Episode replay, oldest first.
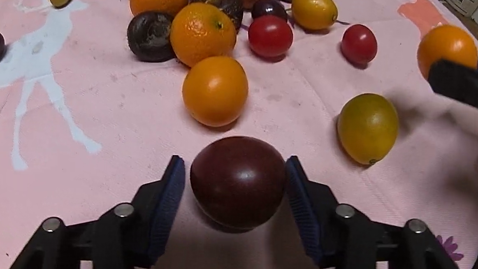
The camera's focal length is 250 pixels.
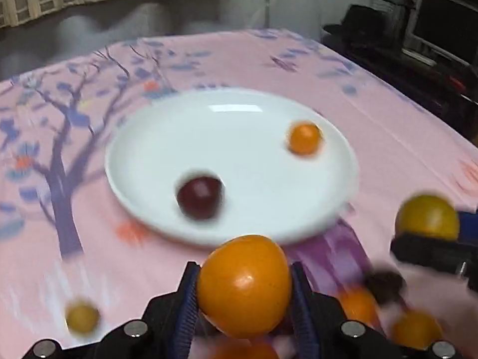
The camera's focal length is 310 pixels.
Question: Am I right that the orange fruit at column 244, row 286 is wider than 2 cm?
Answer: yes

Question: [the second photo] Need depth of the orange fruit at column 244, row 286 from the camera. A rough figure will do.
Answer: 10 cm

